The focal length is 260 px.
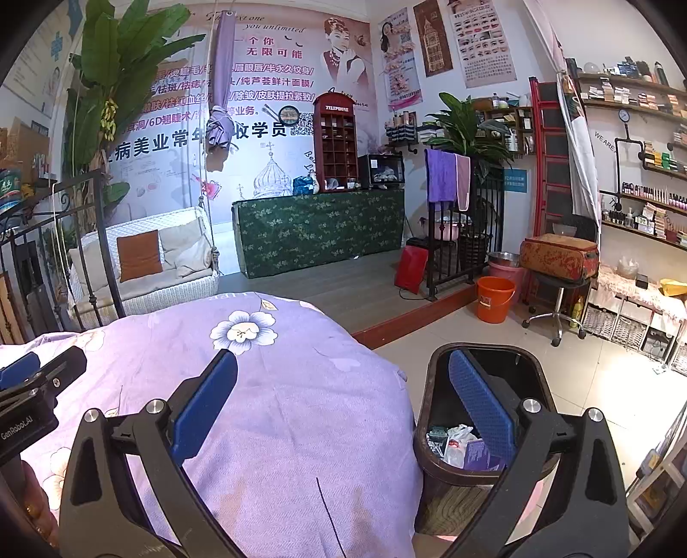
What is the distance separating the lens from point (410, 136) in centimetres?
268.4

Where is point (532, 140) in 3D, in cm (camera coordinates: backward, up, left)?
(-152.1, 111.1, -150.7)

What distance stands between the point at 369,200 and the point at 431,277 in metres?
1.503

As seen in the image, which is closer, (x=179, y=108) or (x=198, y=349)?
(x=198, y=349)

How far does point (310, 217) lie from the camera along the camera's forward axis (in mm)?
2594

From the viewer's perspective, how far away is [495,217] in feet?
7.020

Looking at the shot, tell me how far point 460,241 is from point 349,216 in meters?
1.267

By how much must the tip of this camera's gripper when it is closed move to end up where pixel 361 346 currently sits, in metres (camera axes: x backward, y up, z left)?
(-0.293, -0.075, -0.025)

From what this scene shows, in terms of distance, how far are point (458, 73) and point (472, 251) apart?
6.286ft

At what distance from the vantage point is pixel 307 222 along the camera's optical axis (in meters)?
2.593

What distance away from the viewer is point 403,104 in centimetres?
272.2

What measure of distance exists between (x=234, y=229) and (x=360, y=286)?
1.484m

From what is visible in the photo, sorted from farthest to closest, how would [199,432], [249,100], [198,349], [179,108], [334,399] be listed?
[249,100]
[179,108]
[198,349]
[334,399]
[199,432]

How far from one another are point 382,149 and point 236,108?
6.239ft

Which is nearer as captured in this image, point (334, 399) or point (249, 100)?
point (334, 399)

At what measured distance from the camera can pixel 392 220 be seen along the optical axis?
10.152ft

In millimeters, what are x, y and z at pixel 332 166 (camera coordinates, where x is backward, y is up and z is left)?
(-2934, 1316, 157)

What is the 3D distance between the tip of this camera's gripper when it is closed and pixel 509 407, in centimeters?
8.2

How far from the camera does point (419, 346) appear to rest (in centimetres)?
151.1

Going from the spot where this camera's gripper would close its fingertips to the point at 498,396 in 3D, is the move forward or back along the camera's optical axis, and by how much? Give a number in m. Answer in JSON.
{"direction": "back", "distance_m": 0.057}

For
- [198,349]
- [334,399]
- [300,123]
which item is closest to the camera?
[334,399]

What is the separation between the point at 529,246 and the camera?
1.398m

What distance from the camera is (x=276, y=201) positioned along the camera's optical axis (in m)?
2.401

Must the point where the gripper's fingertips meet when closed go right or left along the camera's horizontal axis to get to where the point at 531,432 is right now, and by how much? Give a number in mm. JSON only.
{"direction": "right", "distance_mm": 51}

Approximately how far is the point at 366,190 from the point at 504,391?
2.991 meters

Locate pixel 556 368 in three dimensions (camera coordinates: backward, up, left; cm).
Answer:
(-107.4, -50.6, -118.5)

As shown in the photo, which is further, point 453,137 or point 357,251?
point 357,251
